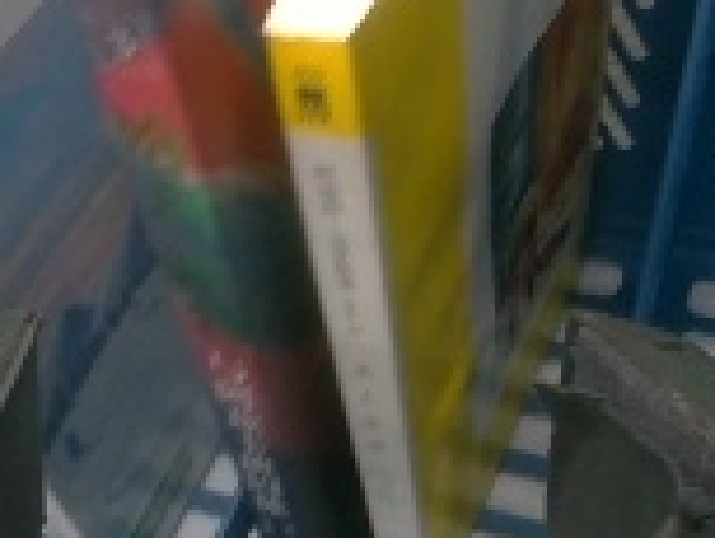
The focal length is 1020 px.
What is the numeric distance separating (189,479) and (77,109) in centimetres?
14.9

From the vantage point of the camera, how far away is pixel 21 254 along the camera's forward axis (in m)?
0.231

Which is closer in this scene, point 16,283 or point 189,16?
point 189,16

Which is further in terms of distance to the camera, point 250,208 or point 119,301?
point 119,301

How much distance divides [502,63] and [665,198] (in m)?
0.047

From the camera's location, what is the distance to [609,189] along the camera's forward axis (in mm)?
378

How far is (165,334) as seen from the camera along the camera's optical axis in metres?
0.306

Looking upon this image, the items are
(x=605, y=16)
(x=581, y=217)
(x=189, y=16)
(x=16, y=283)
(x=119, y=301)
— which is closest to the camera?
(x=189, y=16)

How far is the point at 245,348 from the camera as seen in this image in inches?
7.73

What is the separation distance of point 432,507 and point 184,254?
127mm

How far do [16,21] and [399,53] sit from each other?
96mm

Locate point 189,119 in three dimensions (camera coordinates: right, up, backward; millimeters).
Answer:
(-25, 22, -151)

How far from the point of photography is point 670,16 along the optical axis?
0.319 m

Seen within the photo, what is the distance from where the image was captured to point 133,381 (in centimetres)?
29.3

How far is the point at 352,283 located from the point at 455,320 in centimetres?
5.6

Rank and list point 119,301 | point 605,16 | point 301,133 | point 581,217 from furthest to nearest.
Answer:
point 581,217 > point 605,16 > point 119,301 > point 301,133

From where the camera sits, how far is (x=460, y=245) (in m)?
0.228

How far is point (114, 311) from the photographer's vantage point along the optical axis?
0.275 metres

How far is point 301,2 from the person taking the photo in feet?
0.502

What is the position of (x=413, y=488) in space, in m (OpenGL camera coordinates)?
(0.013, -0.054, -0.250)

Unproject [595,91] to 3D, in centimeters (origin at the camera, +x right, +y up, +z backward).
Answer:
(7.0, 5.3, -32.2)

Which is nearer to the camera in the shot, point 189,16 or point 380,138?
point 189,16

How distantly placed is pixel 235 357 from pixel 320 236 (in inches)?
1.27
